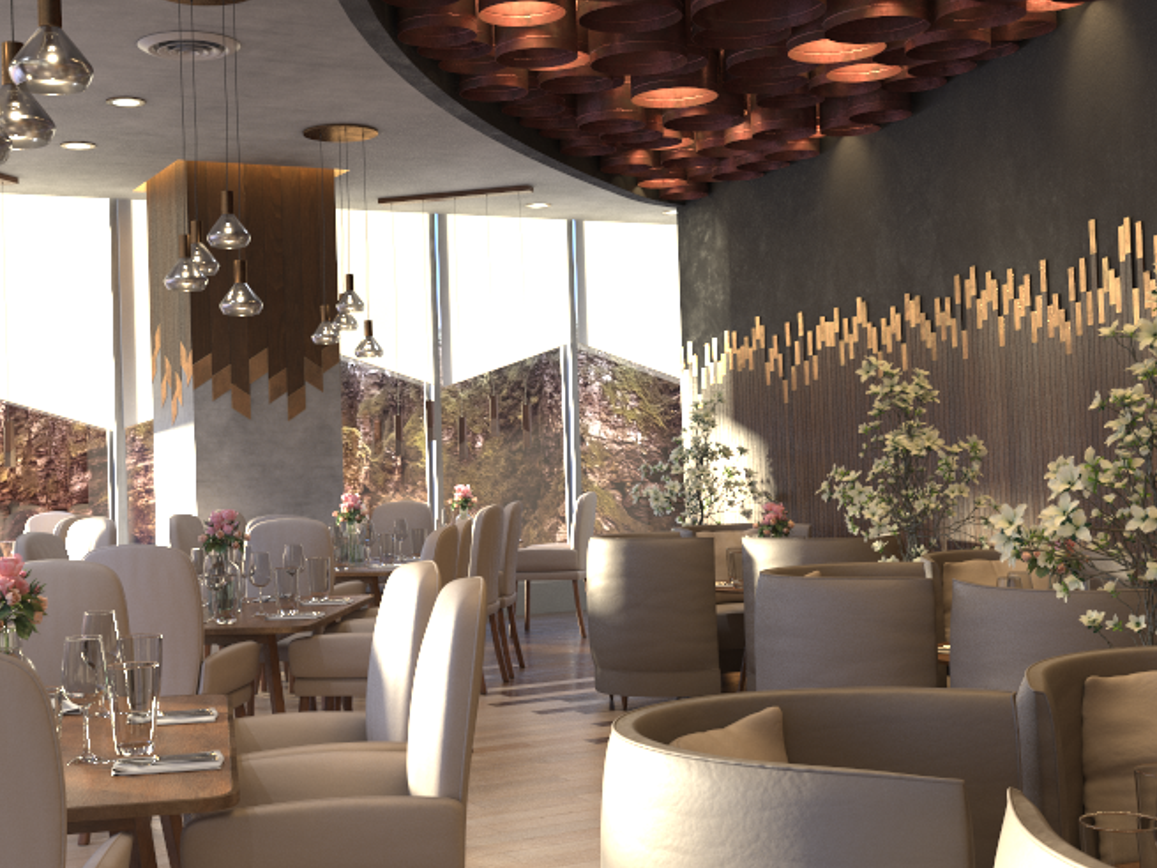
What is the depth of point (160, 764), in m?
2.99
